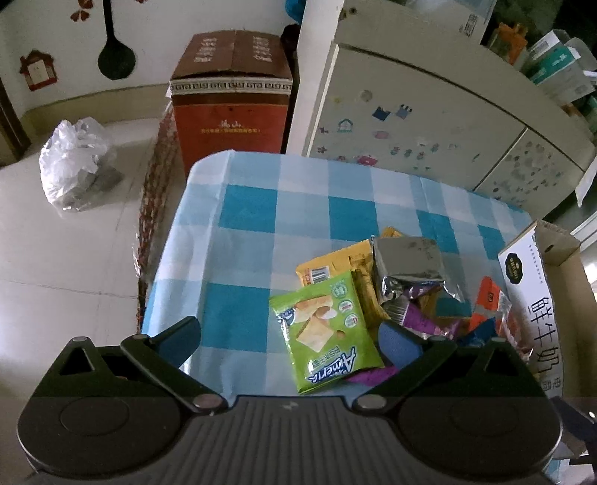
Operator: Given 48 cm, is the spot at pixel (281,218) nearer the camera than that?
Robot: yes
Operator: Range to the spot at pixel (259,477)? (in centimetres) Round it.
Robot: 4 cm
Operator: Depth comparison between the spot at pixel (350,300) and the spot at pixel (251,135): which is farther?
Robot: the spot at pixel (251,135)
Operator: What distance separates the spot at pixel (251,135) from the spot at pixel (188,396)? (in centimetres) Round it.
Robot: 50 cm
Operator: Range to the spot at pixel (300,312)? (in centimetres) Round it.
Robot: 21 cm
